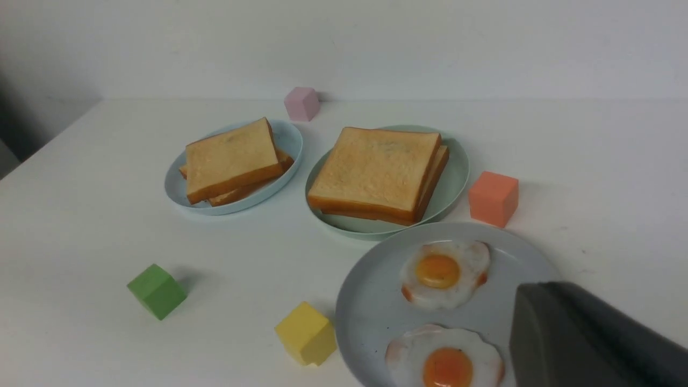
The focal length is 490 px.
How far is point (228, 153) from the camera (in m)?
0.628
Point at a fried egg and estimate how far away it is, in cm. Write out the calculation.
Location: (438, 356)
Opposite edges: (385, 355), (499, 355)
Size in pixels = 499 - 385 = 114 px
True size ≈ 8.8 cm
Depth = focal length * true size / size in pixels = 490 * 8.8 / 114 = 37.8 cm
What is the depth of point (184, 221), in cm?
60.3
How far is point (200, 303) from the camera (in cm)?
49.3
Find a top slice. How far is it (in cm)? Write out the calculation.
Location: (233, 162)
Opposite edges: (187, 174), (273, 145)
Size in pixels = sqrt((273 - 187)^2 + (174 - 145)^2) = 91 px
True size ≈ 11.4 cm
Depth = focal length * true size / size in pixels = 490 * 11.4 / 91 = 61.4 cm
